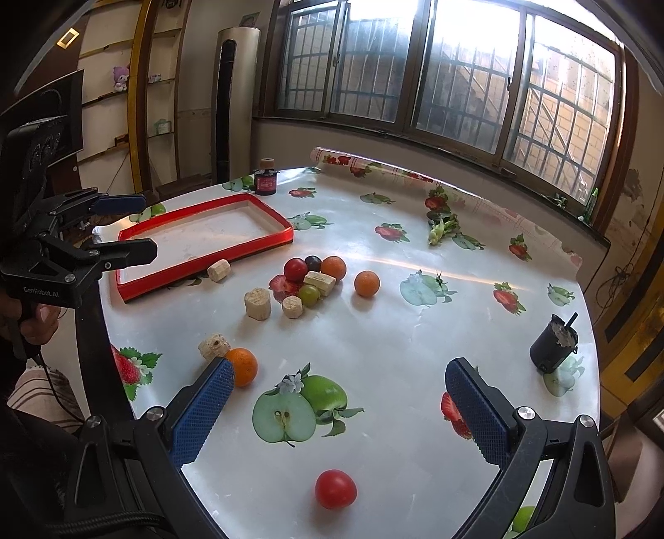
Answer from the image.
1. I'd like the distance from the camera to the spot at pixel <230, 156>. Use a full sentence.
From where the picture was taken, the spot at pixel <230, 156> is about 1.799 m away.
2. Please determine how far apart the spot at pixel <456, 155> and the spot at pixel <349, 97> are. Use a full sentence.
The spot at pixel <349, 97> lies at a distance from the spot at pixel <456, 155> of about 0.999 m.
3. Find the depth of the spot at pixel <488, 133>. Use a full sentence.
From where the picture was taken, the spot at pixel <488, 133> is about 1.123 m away.
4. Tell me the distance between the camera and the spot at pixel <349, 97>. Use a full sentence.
The spot at pixel <349, 97> has a depth from the camera of 1.548 m.
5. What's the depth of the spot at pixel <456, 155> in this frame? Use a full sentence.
The spot at pixel <456, 155> sits 1.137 m from the camera.
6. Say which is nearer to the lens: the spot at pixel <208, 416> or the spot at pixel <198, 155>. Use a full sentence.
Looking at the spot at pixel <208, 416> and the spot at pixel <198, 155>, the camera sits closer to the spot at pixel <208, 416>.
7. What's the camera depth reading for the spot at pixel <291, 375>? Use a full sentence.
The camera is separated from the spot at pixel <291, 375> by 0.242 m.
